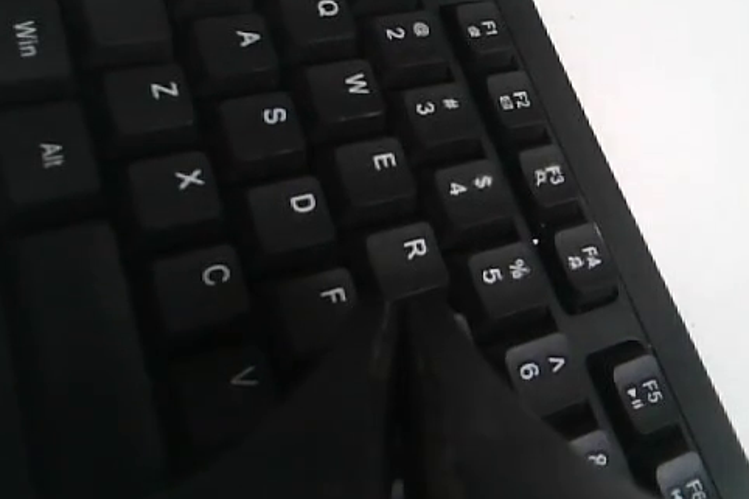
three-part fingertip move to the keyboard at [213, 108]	3.6 cm left / 3.4 cm up / 4.5 cm forward
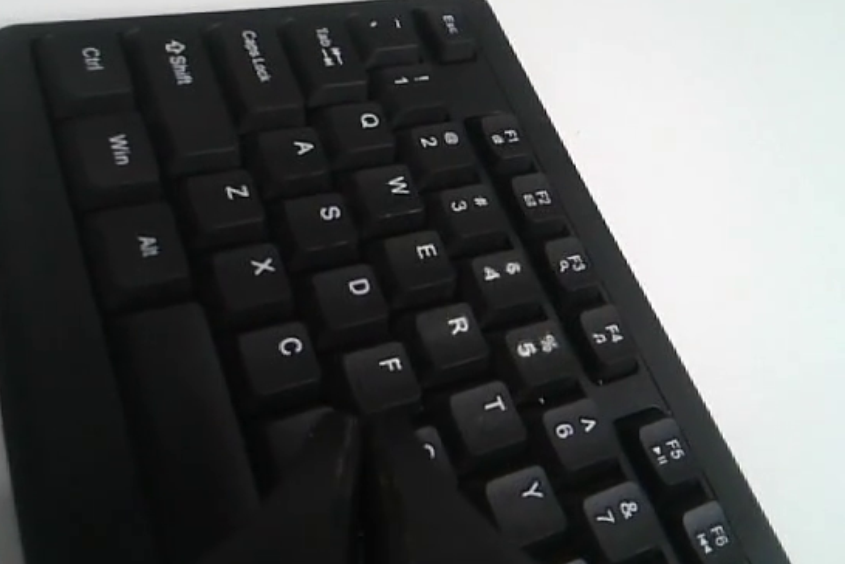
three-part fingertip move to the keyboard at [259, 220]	2.1 cm left / 3.1 cm up / 6.1 cm forward
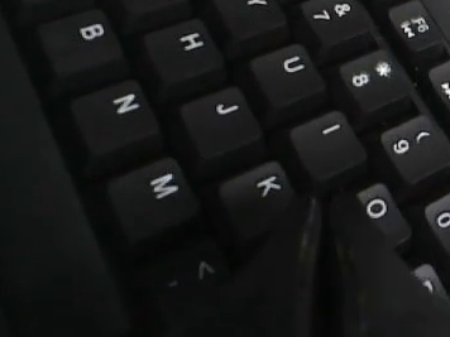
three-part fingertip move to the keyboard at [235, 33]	2.0 cm left / 3.8 cm up / 4.0 cm forward
